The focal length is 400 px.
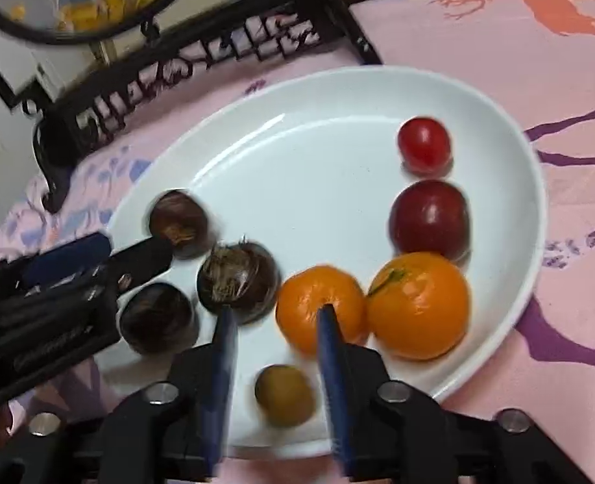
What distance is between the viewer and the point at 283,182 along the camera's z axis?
258 mm

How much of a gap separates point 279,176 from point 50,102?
31.6cm

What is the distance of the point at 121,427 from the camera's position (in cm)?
6.8

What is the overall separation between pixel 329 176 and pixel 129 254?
0.131m

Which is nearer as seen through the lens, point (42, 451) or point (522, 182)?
point (42, 451)

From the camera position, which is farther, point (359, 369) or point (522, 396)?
point (522, 396)

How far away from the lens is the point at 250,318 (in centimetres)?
18.9

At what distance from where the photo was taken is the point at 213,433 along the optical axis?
0.076m

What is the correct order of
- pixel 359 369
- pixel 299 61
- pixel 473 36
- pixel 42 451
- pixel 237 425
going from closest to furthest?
1. pixel 42 451
2. pixel 359 369
3. pixel 237 425
4. pixel 473 36
5. pixel 299 61

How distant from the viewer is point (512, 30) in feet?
0.946

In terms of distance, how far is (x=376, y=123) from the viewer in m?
0.253

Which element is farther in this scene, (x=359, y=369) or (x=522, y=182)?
(x=522, y=182)

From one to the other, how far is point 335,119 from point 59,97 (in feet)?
1.080

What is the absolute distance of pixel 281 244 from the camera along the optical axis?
22.6 centimetres

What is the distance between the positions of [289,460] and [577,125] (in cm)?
24.5

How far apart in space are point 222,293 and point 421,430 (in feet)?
0.423

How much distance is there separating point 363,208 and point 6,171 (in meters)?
1.299

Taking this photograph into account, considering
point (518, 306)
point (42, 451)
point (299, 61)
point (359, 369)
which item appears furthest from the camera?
point (299, 61)

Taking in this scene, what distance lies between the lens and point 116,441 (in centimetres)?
6.4

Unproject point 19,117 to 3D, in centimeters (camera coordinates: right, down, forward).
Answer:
(-92.2, -40.0, 104.5)

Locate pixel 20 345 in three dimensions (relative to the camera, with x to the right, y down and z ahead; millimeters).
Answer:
(-83, 33, 96)

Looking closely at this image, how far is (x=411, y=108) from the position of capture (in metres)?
0.239

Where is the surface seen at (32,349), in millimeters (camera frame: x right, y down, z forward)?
(-81, 35, 100)
